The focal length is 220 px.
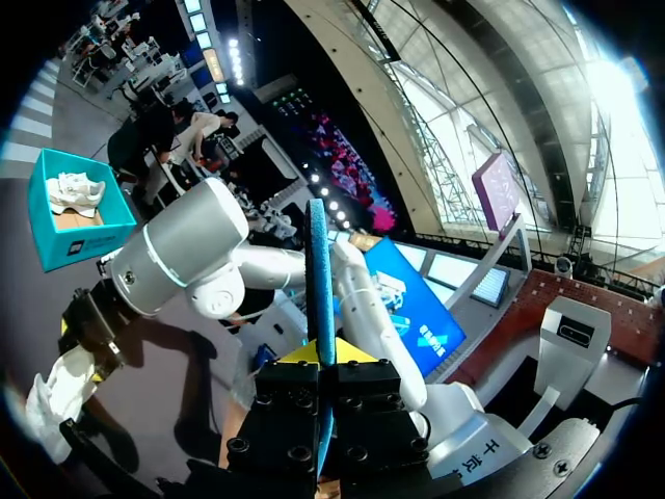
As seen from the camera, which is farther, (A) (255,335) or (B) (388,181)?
(B) (388,181)

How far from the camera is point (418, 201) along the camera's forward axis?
5.892 meters

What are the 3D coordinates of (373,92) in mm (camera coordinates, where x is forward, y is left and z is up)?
(4612, -1150, 4339)

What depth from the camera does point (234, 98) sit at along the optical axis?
504.6 cm

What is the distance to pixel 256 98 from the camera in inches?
202.62

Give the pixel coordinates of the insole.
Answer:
[319,281]

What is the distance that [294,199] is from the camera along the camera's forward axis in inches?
244.98

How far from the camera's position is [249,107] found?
5231 mm

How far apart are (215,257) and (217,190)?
7.5 cm

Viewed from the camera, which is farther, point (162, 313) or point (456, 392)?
point (162, 313)

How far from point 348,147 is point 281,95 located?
268.5 centimetres

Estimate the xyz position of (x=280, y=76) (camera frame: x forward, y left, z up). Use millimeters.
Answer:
(4943, 1536, 5438)

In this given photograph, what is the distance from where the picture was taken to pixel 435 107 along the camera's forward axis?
4.276 m

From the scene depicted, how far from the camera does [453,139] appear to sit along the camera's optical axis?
4385mm

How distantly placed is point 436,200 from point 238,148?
6.017 m

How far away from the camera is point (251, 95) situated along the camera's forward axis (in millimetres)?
5084

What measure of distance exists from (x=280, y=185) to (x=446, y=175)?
465.4 cm

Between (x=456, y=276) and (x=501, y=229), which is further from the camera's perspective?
(x=456, y=276)
